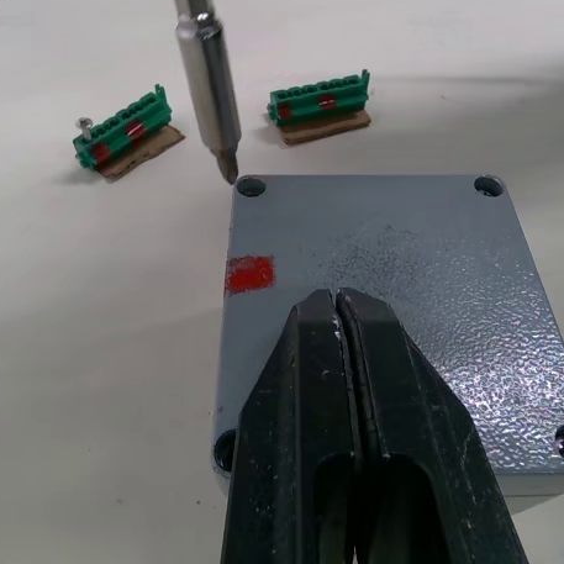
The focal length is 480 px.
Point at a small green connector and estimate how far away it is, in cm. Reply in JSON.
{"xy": [338, 95], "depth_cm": 21.9}
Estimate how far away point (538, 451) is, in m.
0.086
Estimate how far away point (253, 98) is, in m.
0.238
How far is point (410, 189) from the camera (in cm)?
12.9
